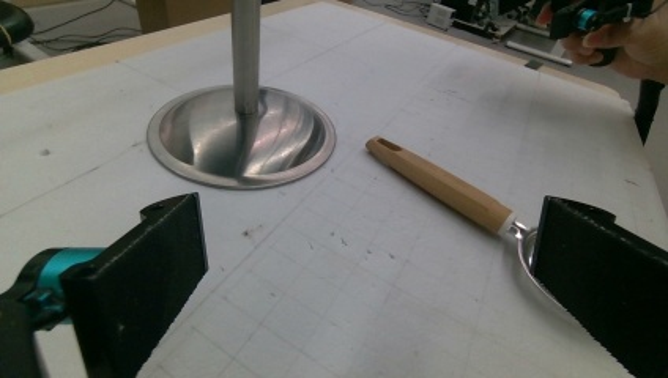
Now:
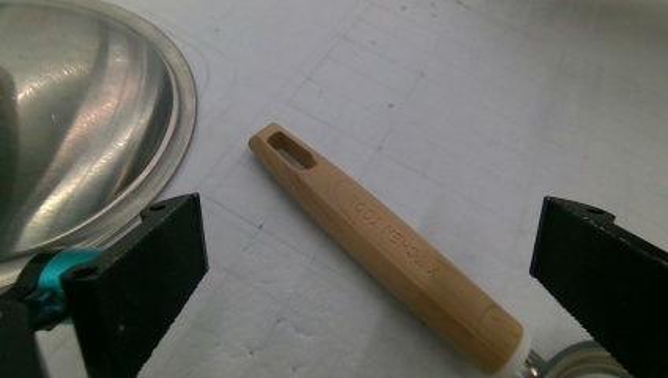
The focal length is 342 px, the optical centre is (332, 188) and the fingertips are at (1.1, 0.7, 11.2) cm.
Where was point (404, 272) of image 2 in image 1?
[450, 185]
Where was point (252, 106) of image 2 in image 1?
[361, 133]
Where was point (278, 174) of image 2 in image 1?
[383, 154]
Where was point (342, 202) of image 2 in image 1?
[418, 162]
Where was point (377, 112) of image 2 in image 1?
[425, 141]
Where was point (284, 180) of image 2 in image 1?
[387, 156]
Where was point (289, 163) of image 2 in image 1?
[389, 149]
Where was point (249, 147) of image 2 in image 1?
[366, 146]
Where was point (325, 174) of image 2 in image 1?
[408, 153]
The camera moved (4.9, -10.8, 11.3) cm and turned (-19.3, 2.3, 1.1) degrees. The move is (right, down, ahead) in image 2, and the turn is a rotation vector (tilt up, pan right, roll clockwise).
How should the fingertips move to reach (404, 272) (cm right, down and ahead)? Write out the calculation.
Same point in image 1: (450, 185)
Lens distortion: small
With the camera's turn undone = (450, 185) rotated by (19.3, -2.3, -1.1) degrees = (440, 63)
Shift in y = 63 - 272 = -209 px
Pixels from centre = 63 - 188 = -125 px
Depth = (focal length * move down - pixels from centre * move ahead) / shift = (342 * (-10.8) - (-125) * 11.3) / (-209) = (-3693.6 - (-1412.5)) / (-209) = -2281.1 / (-209) = 10.9 cm
Right of the camera = (x - centre x) * depth / focal length = (404 - 332) * 10.9 / 342 = 2.3 cm
Down from the camera = (y - centre y) * depth / focal length = (272 - 188) * 10.9 / 342 = 2.7 cm
From the fingertips = (right, down, depth) - fingertips = (2.3, 2.7, 10.9) - (1.1, 0.7, 11.2) = (1.2, 2.0, -0.3) cm
If I closed now, would that point be between the fingertips? no
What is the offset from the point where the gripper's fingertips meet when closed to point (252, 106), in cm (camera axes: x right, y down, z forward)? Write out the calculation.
Same point in image 1: (361, 133)
Lens distortion: small
With the camera's turn undone = (361, 133) rotated by (19.3, -2.3, -1.1) degrees = (347, 3)
Shift in y = 3 - 106 = -103 px
Pixels from centre = 3 - 188 = -185 px
Depth = (focal length * move down - pixels from centre * move ahead) / shift = (342 * (-10.8) - (-185) * 11.3) / (-103) = (-3693.6 - (-2090.5)) / (-103) = -1603.1 / (-103) = 15.6 cm
Right of the camera = (x - centre x) * depth / focal length = (252 - 332) * 15.6 / 342 = -3.6 cm
Down from the camera = (y - centre y) * depth / focal length = (106 - 188) * 15.6 / 342 = -3.7 cm
From the fingertips = (right, down, depth) - fingertips = (-3.6, -3.7, 15.6) - (1.1, 0.7, 11.2) = (-4.7, -4.4, 4.4) cm
If I closed now, would that point be between the fingertips? no
